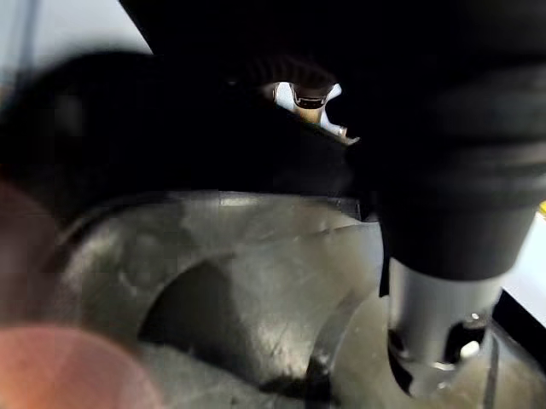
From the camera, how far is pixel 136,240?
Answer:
14.7 centimeters.
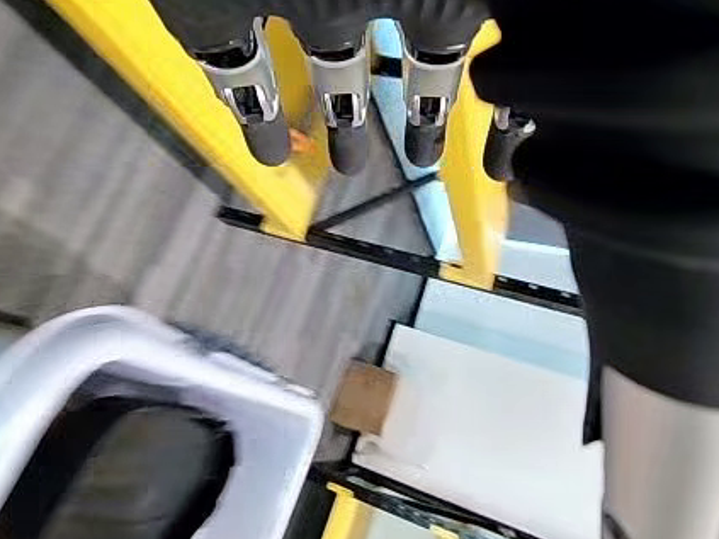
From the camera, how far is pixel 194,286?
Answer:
101.2 centimeters.
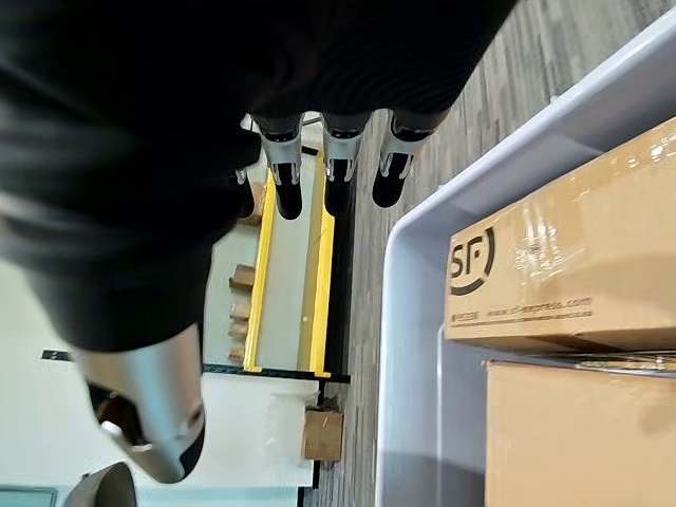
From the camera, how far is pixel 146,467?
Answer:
8.0 centimeters.
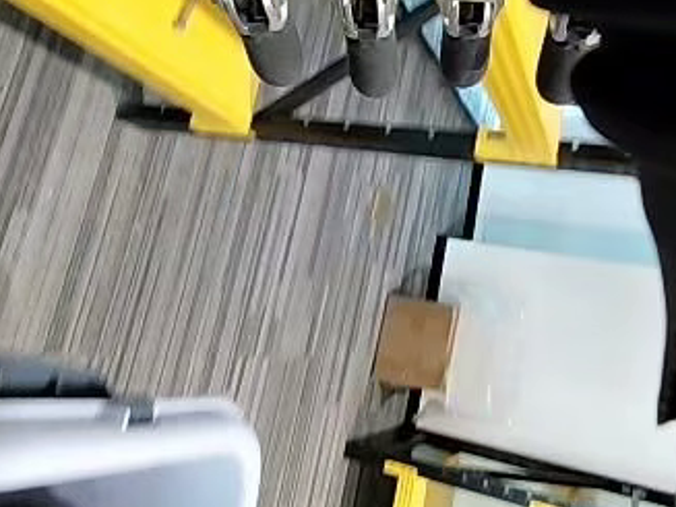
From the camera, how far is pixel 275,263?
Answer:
113.9 centimeters.
